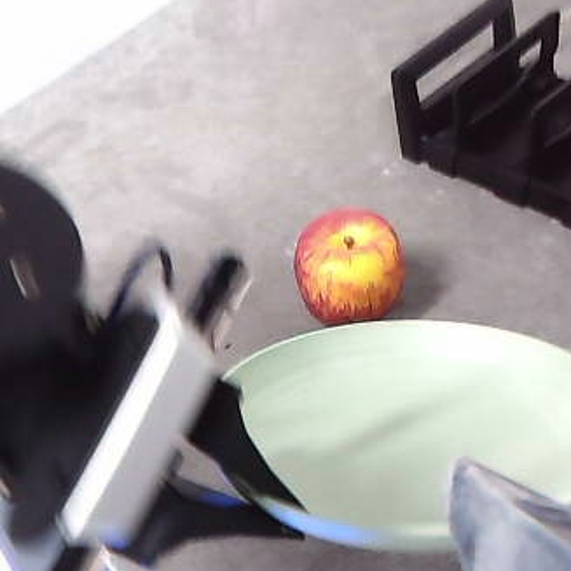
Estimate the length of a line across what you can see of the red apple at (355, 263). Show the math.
Actual span ≈ 7.0 cm
Edges: (294, 271), (404, 257)
Span in pixels = √((404 - 294)² + (271 - 257)²) = 111 px
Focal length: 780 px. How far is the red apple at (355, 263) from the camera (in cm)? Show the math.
Distance from the camera = focal length × actual span / span in pixels = 780 × 7.0 / 111 = 49.2 cm
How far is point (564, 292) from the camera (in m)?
0.496
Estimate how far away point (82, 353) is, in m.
0.254
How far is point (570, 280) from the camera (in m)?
0.501
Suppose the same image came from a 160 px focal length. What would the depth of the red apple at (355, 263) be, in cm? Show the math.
Distance from the camera = focal length × actual span / span in pixels = 160 × 7.0 / 111 = 10.1 cm
